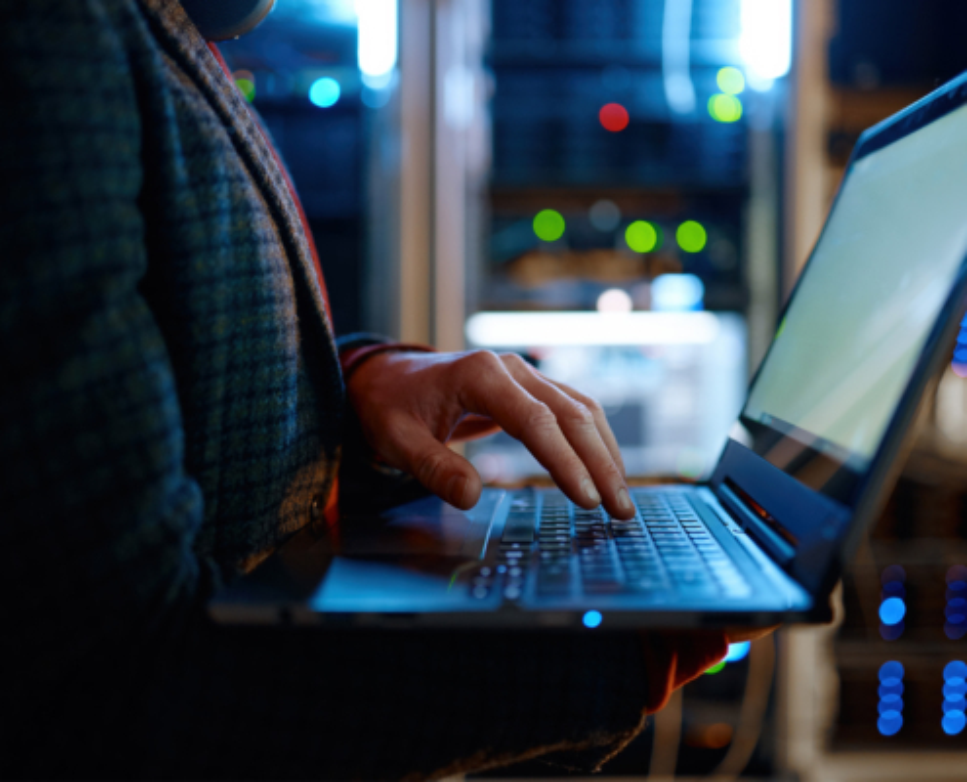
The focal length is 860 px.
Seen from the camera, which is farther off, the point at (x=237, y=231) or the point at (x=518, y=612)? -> point at (x=237, y=231)
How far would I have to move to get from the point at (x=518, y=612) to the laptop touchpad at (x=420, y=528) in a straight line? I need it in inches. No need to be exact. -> 5
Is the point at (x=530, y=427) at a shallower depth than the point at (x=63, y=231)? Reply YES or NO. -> NO
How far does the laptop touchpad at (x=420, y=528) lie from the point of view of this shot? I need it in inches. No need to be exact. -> 17
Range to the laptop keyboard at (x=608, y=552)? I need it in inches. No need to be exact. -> 15
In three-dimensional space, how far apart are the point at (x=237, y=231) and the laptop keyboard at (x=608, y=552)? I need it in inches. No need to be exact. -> 8
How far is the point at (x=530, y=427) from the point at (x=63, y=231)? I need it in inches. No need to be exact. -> 8
